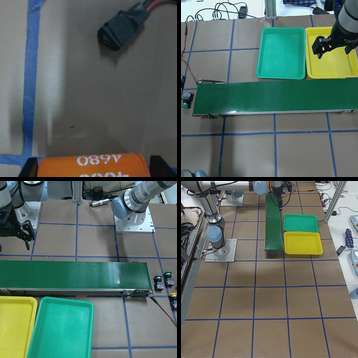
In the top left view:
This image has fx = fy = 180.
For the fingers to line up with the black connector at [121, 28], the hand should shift 1.9 centimeters right.
